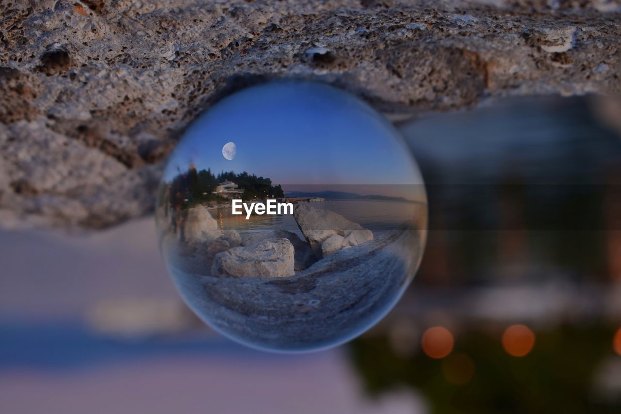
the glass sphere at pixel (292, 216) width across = 0.080 m
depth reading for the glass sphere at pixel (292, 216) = 0.149 m
